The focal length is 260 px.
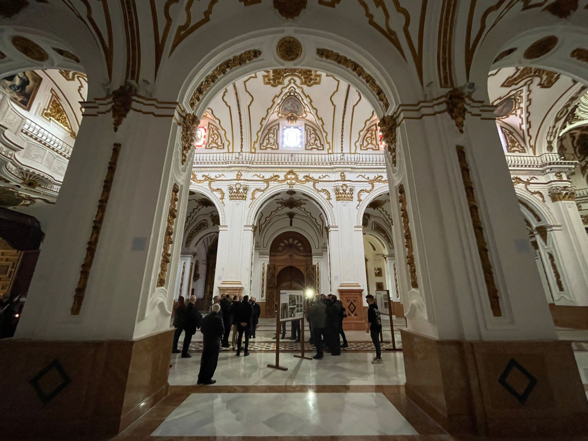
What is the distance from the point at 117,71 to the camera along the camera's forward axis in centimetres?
363

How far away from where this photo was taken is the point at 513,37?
150 inches

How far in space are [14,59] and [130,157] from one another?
3.22 metres

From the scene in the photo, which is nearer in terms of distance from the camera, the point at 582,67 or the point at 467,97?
the point at 467,97

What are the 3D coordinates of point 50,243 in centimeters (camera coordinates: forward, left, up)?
(291, 278, -26)

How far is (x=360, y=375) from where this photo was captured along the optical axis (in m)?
4.12

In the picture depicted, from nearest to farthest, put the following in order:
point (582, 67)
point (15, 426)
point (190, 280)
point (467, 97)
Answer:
point (15, 426) → point (467, 97) → point (582, 67) → point (190, 280)

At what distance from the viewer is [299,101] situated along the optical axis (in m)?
10.8

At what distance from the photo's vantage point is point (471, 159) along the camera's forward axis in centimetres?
327

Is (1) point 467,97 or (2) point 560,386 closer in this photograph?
(2) point 560,386

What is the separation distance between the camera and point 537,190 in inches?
440

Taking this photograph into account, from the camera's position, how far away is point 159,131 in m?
3.50

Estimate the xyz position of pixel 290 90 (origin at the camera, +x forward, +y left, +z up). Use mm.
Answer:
(10422, 126, 5292)

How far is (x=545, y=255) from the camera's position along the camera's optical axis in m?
10.7

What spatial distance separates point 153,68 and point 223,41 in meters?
1.17

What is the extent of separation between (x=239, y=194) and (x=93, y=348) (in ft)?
27.7

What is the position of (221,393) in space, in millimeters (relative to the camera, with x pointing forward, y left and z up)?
(3336, 952, -2267)

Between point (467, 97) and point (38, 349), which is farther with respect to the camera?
point (467, 97)

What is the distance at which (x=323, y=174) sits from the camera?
11.0 meters

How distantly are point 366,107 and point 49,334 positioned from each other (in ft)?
36.8

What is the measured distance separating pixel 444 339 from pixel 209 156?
35.0ft

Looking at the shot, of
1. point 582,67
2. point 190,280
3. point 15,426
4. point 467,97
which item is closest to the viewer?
point 15,426

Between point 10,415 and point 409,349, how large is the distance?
4153 mm
